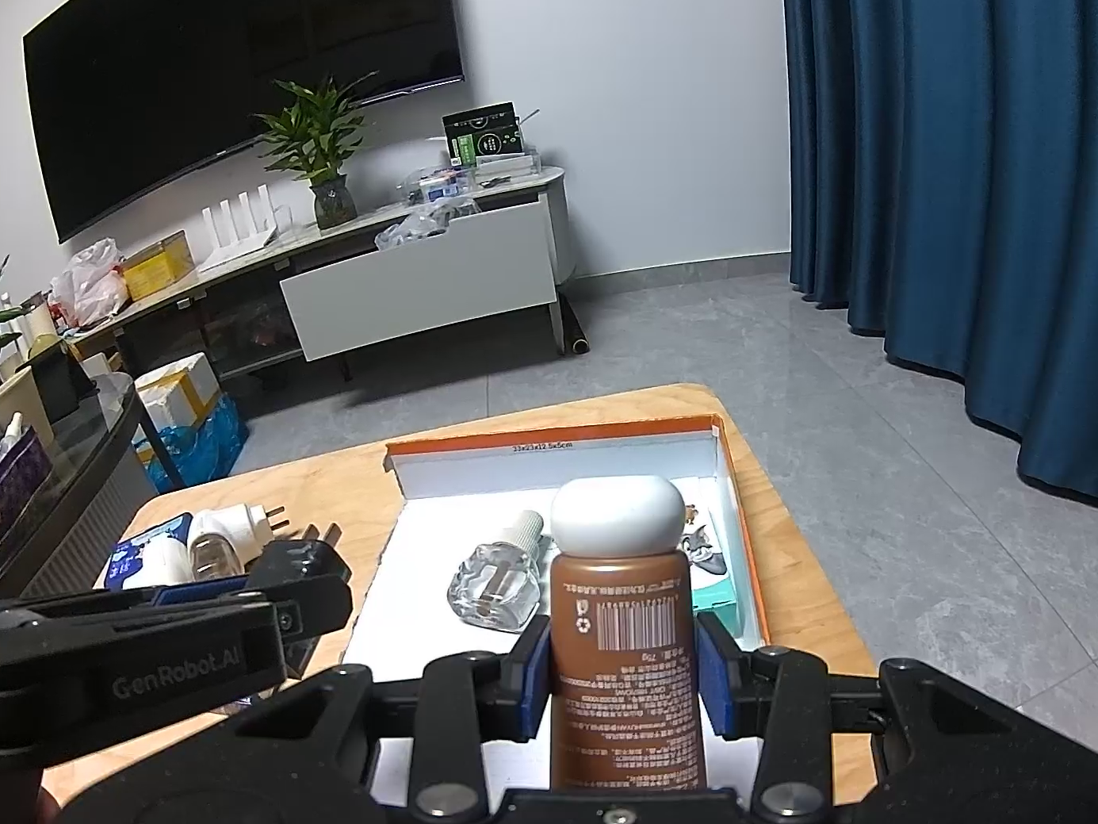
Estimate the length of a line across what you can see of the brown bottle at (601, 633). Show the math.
Real size: about 3.1 cm
Endpoints: (550, 633), (695, 633)
Size in the image = 695 - 550 = 145 px
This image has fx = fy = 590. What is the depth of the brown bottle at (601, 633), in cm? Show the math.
Depth = focal length * real size / size in the image = 590 * 3.1 / 145 = 12.6 cm
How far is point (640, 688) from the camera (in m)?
0.118
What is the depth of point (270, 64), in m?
1.065
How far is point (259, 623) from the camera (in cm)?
10.9
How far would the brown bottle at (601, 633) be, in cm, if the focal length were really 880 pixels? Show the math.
Depth = focal length * real size / size in the image = 880 * 3.1 / 145 = 18.8 cm
